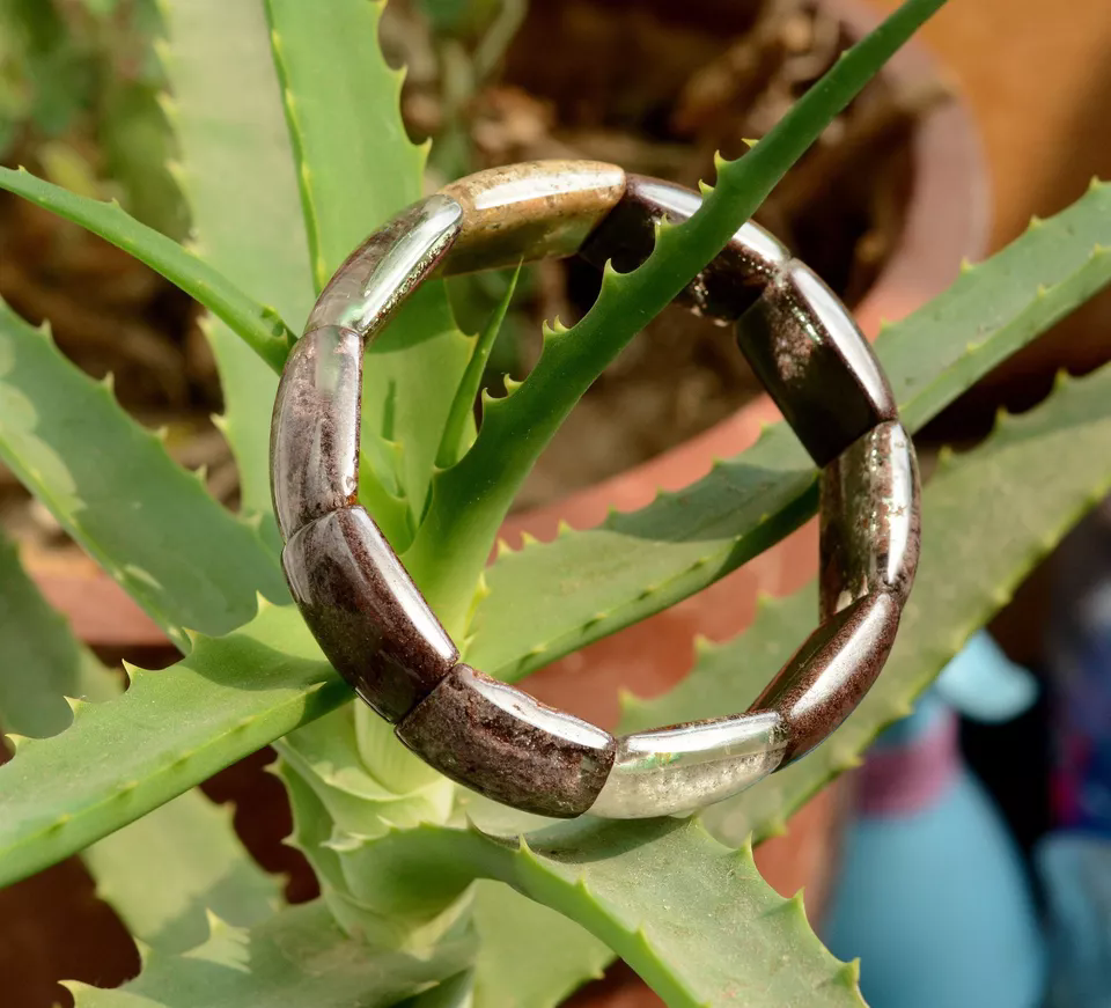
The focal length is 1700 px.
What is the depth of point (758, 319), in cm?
21.0
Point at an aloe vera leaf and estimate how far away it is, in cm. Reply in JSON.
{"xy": [473, 383], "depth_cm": 19.4}
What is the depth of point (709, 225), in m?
0.164
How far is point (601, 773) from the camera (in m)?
0.173
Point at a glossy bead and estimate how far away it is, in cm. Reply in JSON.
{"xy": [508, 744], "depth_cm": 16.9}
